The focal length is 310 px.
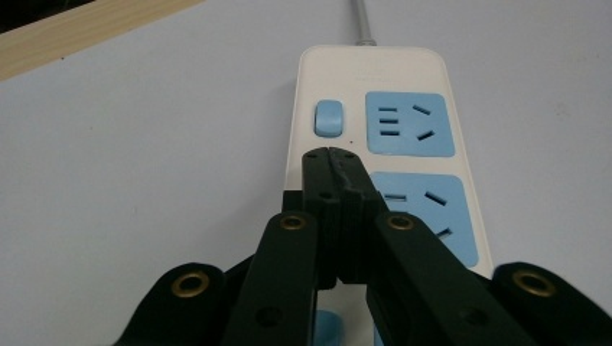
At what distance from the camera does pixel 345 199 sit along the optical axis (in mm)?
78

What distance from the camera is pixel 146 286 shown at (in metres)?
0.128

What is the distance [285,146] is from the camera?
163mm

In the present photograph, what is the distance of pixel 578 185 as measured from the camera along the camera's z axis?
0.147 meters

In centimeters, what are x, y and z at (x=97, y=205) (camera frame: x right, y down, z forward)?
(-10.0, 1.5, 14.8)

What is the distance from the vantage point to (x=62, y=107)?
182 mm

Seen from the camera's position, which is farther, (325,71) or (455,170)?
(325,71)

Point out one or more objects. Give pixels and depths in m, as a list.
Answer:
- power strip [376, 80]: 0.145 m

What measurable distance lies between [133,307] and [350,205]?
0.103 metres

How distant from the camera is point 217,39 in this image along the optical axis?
0.210 m

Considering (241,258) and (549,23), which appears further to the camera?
(549,23)

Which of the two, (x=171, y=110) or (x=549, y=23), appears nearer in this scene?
(x=171, y=110)

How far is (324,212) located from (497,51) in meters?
0.188

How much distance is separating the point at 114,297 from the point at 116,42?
173mm

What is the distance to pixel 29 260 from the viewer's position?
13.5 centimetres

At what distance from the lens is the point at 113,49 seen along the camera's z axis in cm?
20.8

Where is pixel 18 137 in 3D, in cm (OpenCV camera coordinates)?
(-15.9, -2.0, 17.1)

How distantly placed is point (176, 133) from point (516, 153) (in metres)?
0.177
